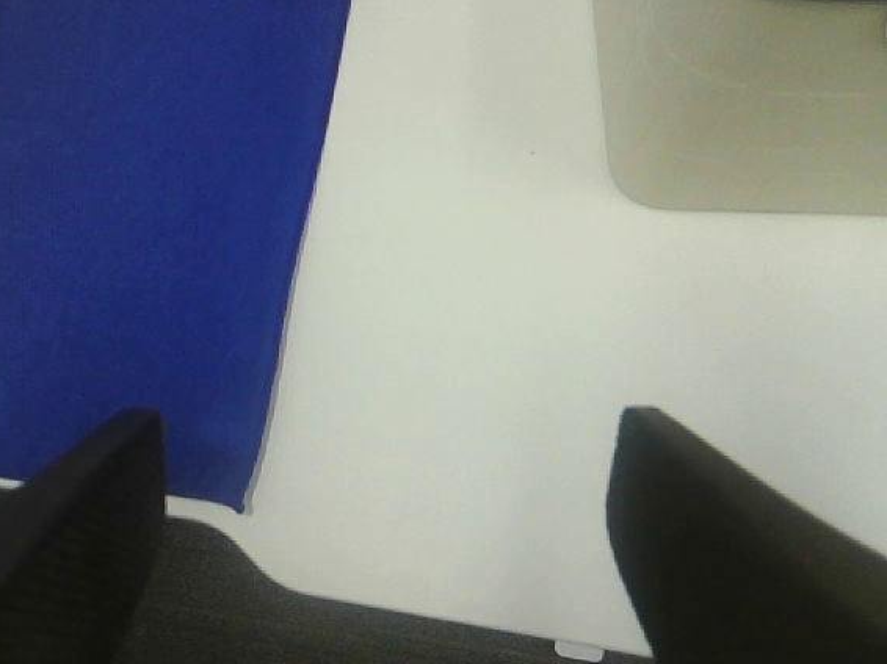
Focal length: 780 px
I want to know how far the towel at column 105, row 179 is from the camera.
Maybe 49.6 cm.
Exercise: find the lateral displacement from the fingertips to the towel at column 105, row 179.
Approximately 16.8 cm left.
